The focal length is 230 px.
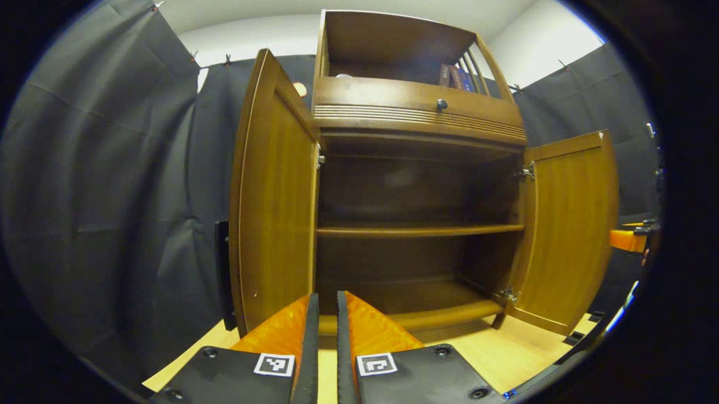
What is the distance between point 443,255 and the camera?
0.846 m

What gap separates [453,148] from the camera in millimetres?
546

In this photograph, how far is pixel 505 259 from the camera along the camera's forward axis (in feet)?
1.897

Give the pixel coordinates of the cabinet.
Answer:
[419,218]

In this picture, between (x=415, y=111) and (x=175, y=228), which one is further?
(x=175, y=228)

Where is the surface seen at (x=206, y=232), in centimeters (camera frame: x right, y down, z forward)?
(-71.1, 17.6, 85.8)

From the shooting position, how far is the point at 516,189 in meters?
0.550

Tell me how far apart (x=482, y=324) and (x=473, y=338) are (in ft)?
0.296

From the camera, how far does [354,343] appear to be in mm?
83

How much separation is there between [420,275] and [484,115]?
0.689 meters

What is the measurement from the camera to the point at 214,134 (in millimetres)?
894

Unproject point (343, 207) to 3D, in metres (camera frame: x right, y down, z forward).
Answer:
(-0.056, 0.024, 0.780)

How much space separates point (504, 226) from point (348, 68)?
0.929 metres

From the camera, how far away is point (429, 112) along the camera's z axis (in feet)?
1.542

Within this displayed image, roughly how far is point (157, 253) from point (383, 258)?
0.930m

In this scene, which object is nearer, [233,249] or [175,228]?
[233,249]

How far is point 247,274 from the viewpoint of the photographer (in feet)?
0.563

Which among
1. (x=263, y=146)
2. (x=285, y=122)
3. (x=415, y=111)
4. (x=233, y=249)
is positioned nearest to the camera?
(x=233, y=249)
